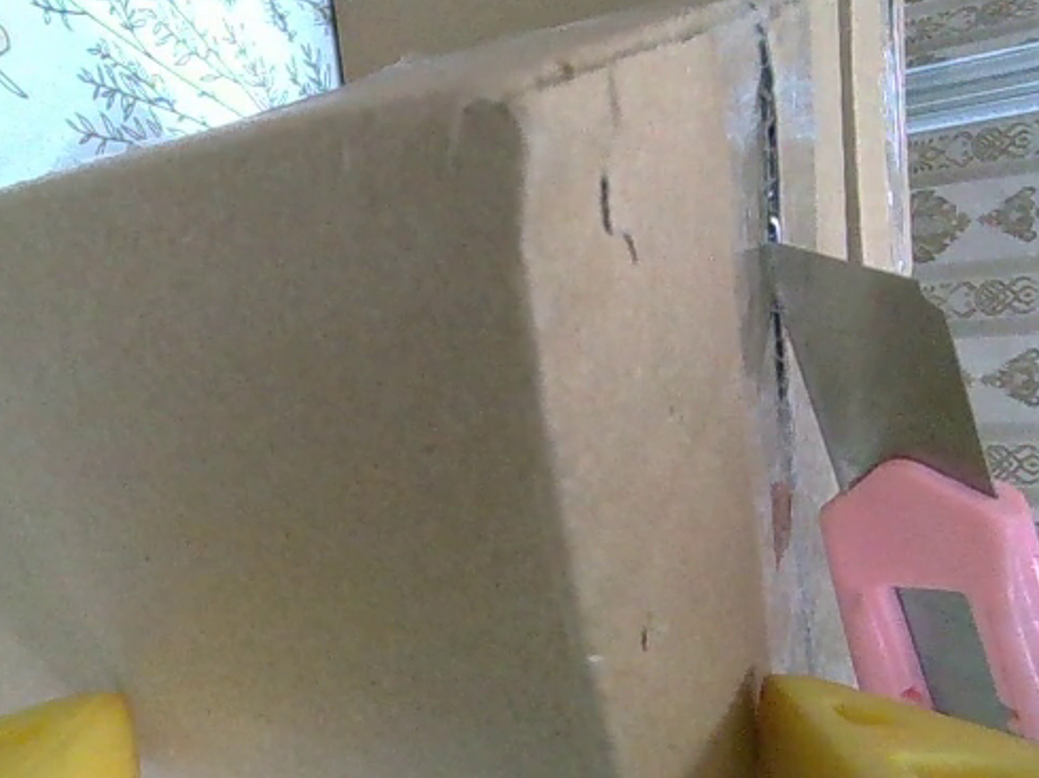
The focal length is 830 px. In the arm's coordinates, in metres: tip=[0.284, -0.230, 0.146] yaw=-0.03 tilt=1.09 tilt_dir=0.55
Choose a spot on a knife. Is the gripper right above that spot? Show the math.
Knife: pixel (955, 628)
Where the gripper would land: (434, 725)
Gap right in the image ≈ 0.042 m
Gap up in the image ≈ 0.009 m
Image right, in the arm's axes = (cos(yaw), sin(yaw)) = (cos(-0.03), sin(-0.03)) = (1.000, -0.030)
Image up, in the arm's axes = (-sin(yaw), cos(yaw)) = (0.030, 1.000)
Move = gap right · image right + gap up · image up = 0.042 · (1.000, -0.030) + 0.009 · (0.030, 1.000) = (0.042, 0.008) m
Goal = tip + move = (0.284, -0.230) + (0.042, 0.008) = (0.326, -0.222) m
Length of the move = √(0.042² + 0.008²) = 0.043 m
Lined up (within 0.02 m)? 0.043 ≥ 0.02, so no
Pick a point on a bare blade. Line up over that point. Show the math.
Bare blade: pixel (870, 342)
Where the gripper would land: (434, 725)
Gap right in the image ≈ 0.030 m
Gap up in the image ≈ 0.044 m
Image right, in the arm's axes = (cos(yaw), sin(yaw)) = (cos(-0.03), sin(-0.03)) = (1.000, -0.030)
Image up, in the arm's axes = (-sin(yaw), cos(yaw)) = (0.030, 1.000)
Move = gap right · image right + gap up · image up = 0.030 · (1.000, -0.030) + 0.044 · (0.030, 1.000) = (0.031, 0.043) m
Goal = tip + move = (0.284, -0.230) + (0.031, 0.043) = (0.315, -0.187) m
Length of the move = √(0.031² + 0.043²) = 0.053 m
Lined up before moving (within 0.02 m)? 0.053 ≥ 0.02, so no
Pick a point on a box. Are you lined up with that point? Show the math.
Box: pixel (338, 427)
Where the gripper would land: (434, 725)
Gap right in the image ≈ -0.032 m
Gap up in the image ≈ 0.033 m
Image right, in the arm's axes = (cos(yaw), sin(yaw)) = (cos(-0.03), sin(-0.03)) = (1.000, -0.030)
Image up, in the arm's axes = (-sin(yaw), cos(yaw)) = (0.030, 1.000)
Move = gap right · image right + gap up · image up = -0.032 · (1.000, -0.030) + 0.033 · (0.030, 1.000) = (-0.031, 0.034) m
Goal = tip + move = (0.284, -0.230) + (-0.031, 0.034) = (0.253, -0.196) m
Length of the move = √((-0.031)² + 0.034²) = 0.046 m
Lined up (within 0.02 m)? 0.046 ≥ 0.02, so no
